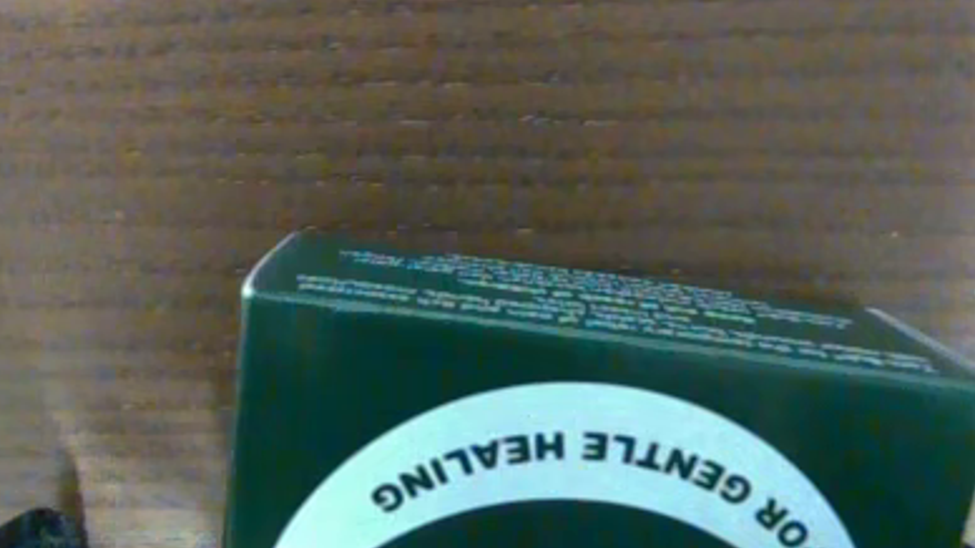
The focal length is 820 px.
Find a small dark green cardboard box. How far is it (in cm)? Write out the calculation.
Pixel: (601, 483)
Edge pixels: (235, 470), (964, 527)
Span in pixels = √((964 - 235)² + (527 - 470)²) = 731 px
Actual span ≈ 6.0 cm
Depth = focal length × actual span / span in pixels = 820 × 6.0 / 731 = 6.7 cm
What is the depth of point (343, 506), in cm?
6.7
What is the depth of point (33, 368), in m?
0.092
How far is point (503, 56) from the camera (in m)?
0.083
